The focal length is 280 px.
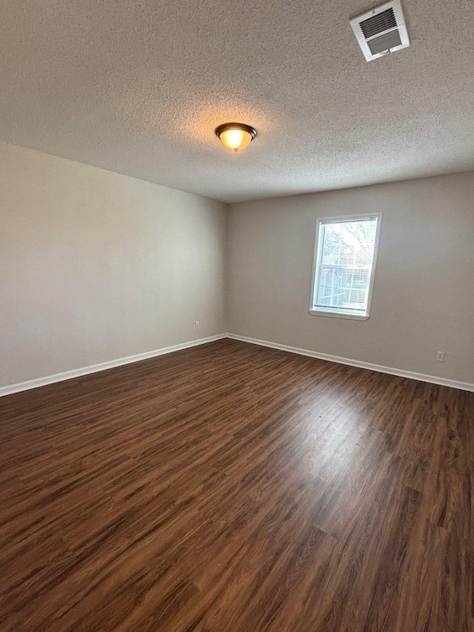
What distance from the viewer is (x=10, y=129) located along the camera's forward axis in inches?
105

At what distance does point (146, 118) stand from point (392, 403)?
140 inches

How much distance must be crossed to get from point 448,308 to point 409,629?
133 inches

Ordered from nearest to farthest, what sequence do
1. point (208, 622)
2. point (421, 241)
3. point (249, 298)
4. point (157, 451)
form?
point (208, 622)
point (157, 451)
point (421, 241)
point (249, 298)

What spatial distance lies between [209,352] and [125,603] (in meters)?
3.72

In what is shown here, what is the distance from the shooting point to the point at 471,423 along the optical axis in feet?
8.67

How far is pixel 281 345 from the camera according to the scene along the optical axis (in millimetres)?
5120

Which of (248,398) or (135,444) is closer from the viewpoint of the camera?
(135,444)

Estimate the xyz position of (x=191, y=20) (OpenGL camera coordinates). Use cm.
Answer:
(-21, 139, -142)

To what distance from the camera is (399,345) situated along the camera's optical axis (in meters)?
3.87

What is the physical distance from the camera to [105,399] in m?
3.06

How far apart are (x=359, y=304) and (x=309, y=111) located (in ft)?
9.23

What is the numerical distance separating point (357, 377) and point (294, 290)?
1797 mm

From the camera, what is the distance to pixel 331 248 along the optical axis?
14.8ft

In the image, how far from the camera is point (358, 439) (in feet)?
7.77

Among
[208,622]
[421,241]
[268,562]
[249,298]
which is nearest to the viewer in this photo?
[208,622]

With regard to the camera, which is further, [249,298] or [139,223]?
[249,298]

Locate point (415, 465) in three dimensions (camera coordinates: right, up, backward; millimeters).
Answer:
(1334, -1123, -2037)

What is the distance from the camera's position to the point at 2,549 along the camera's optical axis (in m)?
1.39

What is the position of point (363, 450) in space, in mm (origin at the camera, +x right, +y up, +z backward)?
(1027, -1096, -2224)

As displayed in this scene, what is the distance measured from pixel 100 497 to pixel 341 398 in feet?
8.23

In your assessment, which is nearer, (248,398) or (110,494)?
(110,494)

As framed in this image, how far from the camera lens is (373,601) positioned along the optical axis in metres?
1.16
